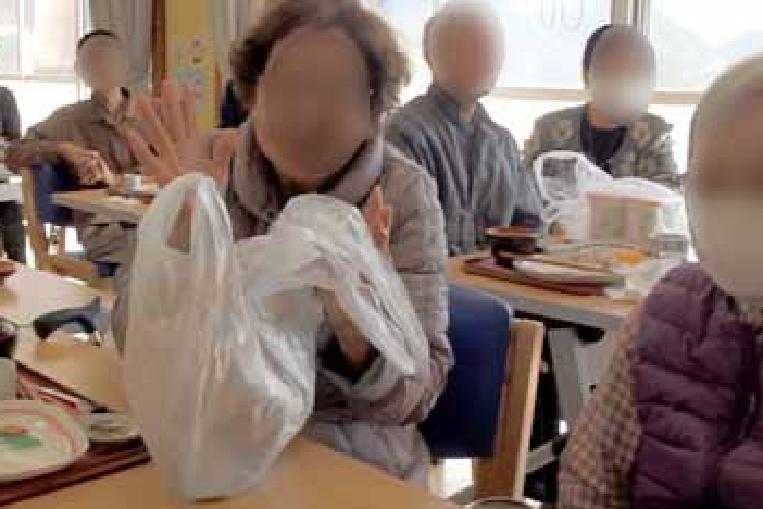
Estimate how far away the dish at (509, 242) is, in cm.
194.0
